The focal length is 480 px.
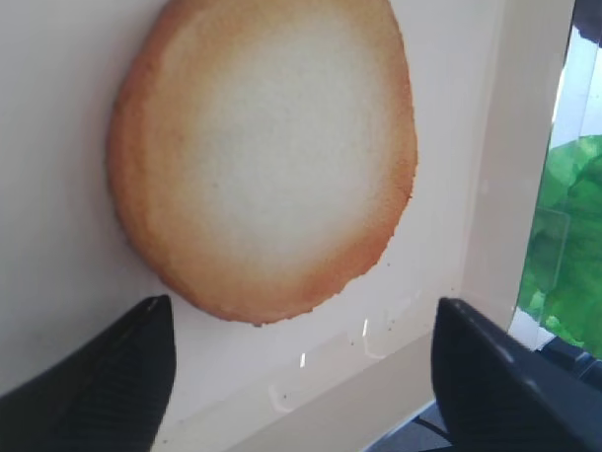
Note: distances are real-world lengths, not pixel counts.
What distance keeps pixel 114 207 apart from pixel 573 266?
226 millimetres

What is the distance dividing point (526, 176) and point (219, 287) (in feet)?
0.49

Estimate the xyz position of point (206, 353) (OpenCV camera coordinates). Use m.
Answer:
(-0.028, 0.038, 0.148)

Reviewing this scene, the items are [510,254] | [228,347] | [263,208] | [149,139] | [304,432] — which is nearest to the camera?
[149,139]

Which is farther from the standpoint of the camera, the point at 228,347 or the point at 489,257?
the point at 489,257

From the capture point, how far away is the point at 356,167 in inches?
5.50

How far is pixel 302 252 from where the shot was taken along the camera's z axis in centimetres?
13.7

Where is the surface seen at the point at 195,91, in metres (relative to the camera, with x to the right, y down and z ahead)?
(-0.023, -0.029, 0.104)

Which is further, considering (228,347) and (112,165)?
(228,347)

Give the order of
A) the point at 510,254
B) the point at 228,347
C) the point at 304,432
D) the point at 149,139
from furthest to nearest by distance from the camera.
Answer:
1. the point at 510,254
2. the point at 304,432
3. the point at 228,347
4. the point at 149,139

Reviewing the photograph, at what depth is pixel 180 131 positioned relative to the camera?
0.344 ft

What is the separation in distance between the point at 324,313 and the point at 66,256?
0.09 m

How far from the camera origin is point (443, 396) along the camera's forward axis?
0.11 metres

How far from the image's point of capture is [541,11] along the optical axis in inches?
7.30

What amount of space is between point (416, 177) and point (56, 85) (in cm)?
13.1

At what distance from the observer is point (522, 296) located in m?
0.26

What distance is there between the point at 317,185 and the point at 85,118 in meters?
0.06

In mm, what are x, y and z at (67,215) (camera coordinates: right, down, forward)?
(-53, -2, 110)

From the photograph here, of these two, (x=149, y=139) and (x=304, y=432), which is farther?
(x=304, y=432)

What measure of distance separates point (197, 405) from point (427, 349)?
115mm

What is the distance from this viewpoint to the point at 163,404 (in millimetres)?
113

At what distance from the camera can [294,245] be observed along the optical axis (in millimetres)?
134

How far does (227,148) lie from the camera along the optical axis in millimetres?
112
